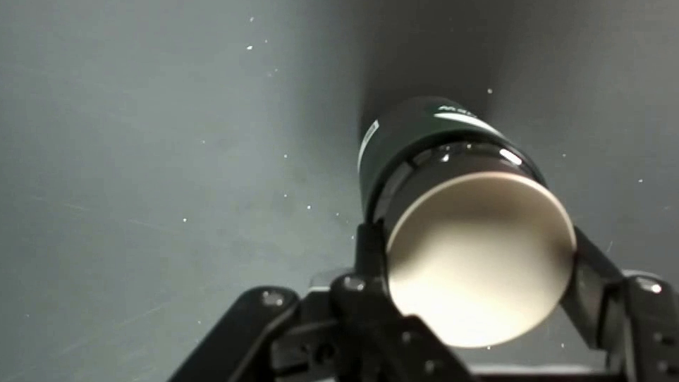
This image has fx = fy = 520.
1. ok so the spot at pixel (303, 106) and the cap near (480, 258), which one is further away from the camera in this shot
spot at pixel (303, 106)
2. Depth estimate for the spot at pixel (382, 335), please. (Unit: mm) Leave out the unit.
95
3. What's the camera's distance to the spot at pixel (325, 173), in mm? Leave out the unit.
272
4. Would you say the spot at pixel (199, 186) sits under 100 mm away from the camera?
no
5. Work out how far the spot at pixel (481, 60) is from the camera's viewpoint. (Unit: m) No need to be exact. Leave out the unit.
0.25
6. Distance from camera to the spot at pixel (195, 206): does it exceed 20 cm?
yes
